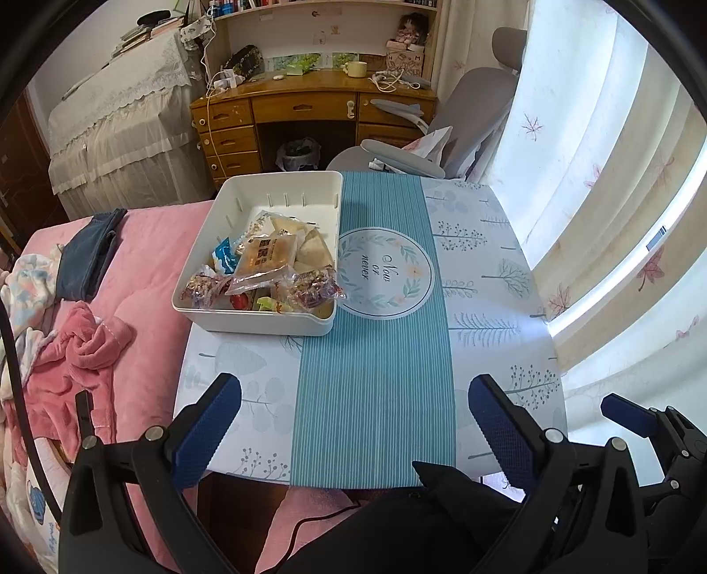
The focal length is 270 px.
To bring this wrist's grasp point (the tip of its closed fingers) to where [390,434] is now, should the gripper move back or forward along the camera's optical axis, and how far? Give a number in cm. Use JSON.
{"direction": "forward", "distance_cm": 21.1}

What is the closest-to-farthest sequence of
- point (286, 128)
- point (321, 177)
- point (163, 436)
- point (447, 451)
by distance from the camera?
1. point (163, 436)
2. point (447, 451)
3. point (321, 177)
4. point (286, 128)

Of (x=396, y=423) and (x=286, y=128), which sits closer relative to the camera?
(x=396, y=423)

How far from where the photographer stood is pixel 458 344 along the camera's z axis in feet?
1.355

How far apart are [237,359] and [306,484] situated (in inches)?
8.42

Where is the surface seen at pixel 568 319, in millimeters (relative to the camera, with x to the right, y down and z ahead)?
(395, 36, 382)

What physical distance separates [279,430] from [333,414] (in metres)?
0.081

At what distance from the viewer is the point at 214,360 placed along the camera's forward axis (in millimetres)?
385

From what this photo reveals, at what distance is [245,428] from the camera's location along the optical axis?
336 mm

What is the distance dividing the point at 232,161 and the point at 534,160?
4.544 feet

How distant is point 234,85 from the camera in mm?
991

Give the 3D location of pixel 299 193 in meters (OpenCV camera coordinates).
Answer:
(-0.110, -0.223, 0.534)

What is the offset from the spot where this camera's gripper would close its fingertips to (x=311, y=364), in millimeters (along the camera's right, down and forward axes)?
(-60, 62, 260)

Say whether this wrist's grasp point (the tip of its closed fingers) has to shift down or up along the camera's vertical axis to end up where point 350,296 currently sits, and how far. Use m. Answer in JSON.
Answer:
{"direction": "up", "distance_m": 0.040}

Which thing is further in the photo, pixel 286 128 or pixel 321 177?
pixel 286 128

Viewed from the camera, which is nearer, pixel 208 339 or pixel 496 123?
pixel 208 339

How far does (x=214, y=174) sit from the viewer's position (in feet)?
4.241

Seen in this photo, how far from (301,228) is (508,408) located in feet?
1.487

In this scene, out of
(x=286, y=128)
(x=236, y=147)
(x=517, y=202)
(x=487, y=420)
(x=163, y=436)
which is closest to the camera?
(x=163, y=436)

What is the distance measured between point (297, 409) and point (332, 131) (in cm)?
162.3

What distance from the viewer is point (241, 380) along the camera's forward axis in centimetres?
37.3

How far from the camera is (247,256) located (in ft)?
1.252

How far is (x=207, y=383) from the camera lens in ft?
1.196

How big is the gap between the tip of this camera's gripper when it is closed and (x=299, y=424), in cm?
26.6

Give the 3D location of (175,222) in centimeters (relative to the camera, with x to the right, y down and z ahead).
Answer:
(-56.9, -24.8, 72.0)

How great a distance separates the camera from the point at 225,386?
0.097 m

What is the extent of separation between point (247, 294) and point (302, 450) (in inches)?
9.42
